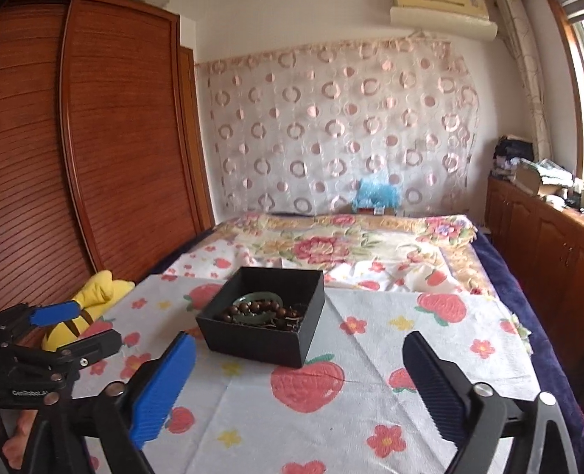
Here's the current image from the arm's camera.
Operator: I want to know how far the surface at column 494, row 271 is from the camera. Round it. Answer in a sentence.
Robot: From where the picture was taken, the surface at column 494, row 271 is about 0.82 meters away.
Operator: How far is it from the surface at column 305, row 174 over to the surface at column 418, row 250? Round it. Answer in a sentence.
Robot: The estimated distance from the surface at column 418, row 250 to the surface at column 305, row 174 is 1.30 meters.
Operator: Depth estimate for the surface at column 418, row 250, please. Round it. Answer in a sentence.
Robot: The estimated depth of the surface at column 418, row 250 from the camera is 1.07 meters.
